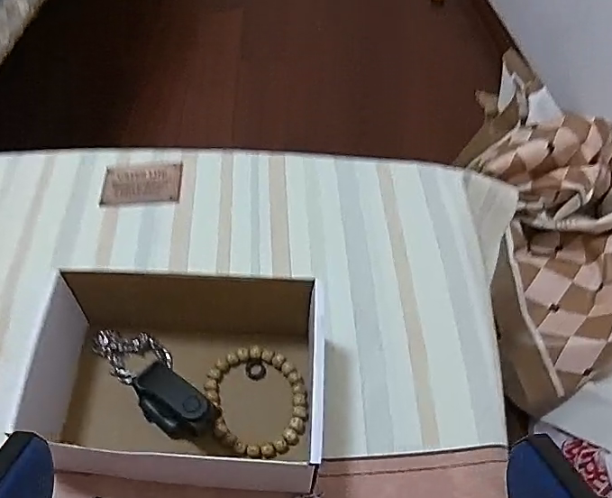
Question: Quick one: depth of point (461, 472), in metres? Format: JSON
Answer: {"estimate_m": 0.342}

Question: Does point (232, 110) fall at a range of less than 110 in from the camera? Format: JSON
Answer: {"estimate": true}

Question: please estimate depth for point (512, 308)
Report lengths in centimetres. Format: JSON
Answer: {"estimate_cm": 74.6}

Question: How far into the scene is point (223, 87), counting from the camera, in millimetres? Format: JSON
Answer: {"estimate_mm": 1339}

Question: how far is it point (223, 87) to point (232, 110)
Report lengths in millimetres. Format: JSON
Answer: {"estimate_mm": 103}

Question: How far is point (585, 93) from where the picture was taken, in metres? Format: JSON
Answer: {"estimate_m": 1.046}

